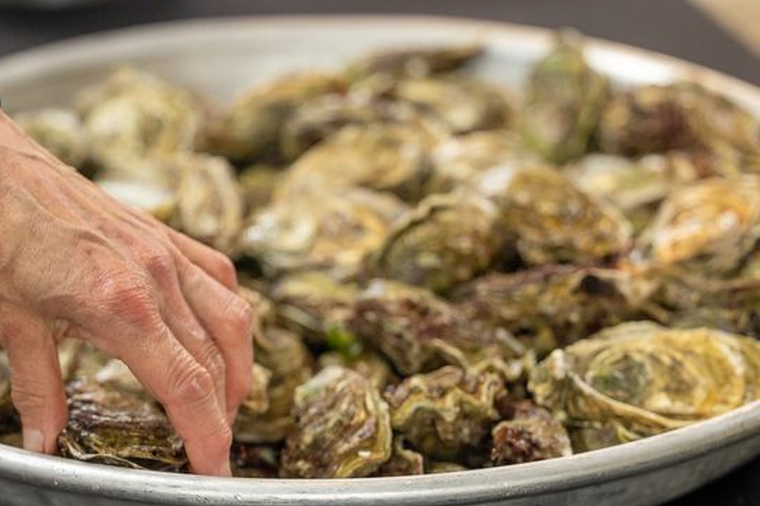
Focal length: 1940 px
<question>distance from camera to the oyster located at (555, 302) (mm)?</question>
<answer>933</answer>
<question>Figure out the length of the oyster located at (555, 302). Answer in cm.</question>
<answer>9.5</answer>
